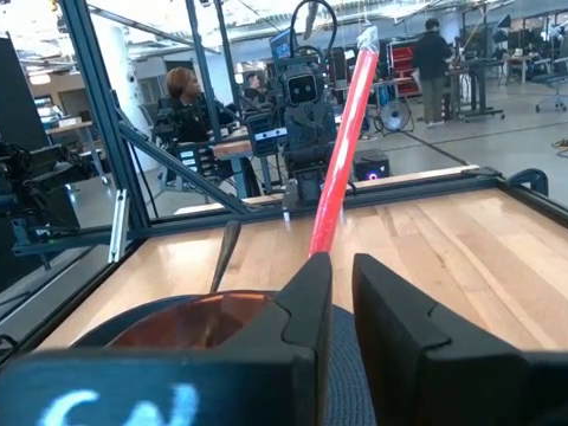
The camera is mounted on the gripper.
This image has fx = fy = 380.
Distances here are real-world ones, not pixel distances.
Input: From pixel (263, 318), how far is pixel (285, 88)? Roughly is fine.
Output: Just about 56 cm.
Input: I need to know: is pixel (522, 262) over 35 cm from the camera? (Y/N)
Output: Y
Input: How far is pixel (263, 318) from me, looking through this camera? Roughly is fine.
Output: Around 6 cm.
Input: From where the camera stands, is pixel (275, 310) or pixel (285, 88) closer?
Output: The closer one is pixel (275, 310).
Input: What is the true 3D distance from pixel (522, 262) to pixel (434, 307)? Roughly is fine.
Output: Best guess: 49 cm.
Input: How far back from the lens is pixel (434, 307)? Roughly is fine.
Output: Pixel (434, 307) sits about 7 cm away.
Input: Camera-to-pixel (307, 331) range? Roughly is fine.
Output: It's about 6 cm away.
Input: What is the distance between the camera and pixel (256, 220)? Roughly is fine.
Output: I'd estimate 82 cm.
